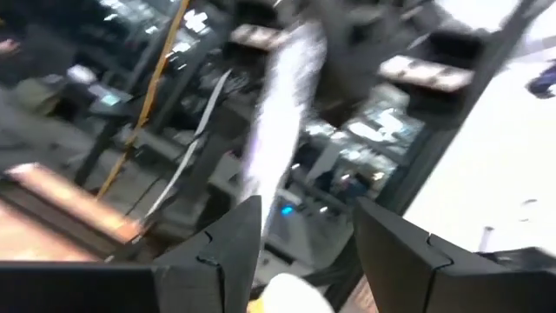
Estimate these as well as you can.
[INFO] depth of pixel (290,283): 0.4 meters
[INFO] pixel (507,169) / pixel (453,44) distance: 3.4 meters
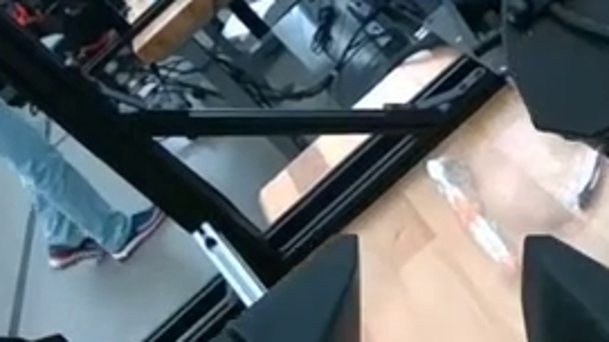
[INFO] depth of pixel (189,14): 1.9 meters
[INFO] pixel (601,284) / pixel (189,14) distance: 1.9 meters
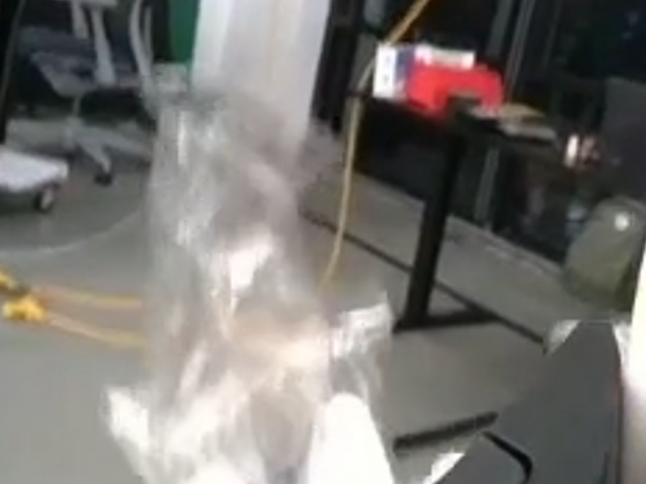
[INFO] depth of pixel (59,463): 2.1 meters
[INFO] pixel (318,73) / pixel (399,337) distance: 2.8 meters
